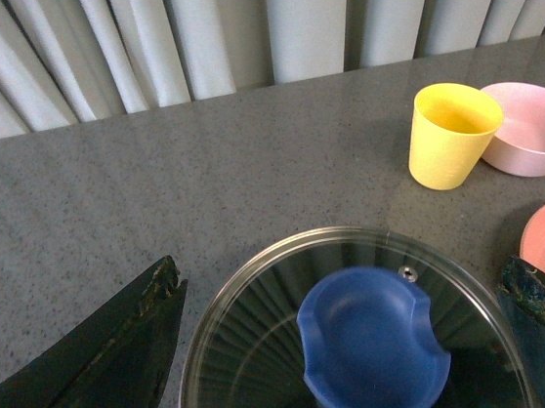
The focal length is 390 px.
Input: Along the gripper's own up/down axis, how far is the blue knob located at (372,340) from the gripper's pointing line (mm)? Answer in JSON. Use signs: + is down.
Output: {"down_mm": 66}
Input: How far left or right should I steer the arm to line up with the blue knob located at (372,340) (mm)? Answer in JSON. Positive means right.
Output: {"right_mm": 22}
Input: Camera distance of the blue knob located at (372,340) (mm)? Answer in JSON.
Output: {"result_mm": 157}
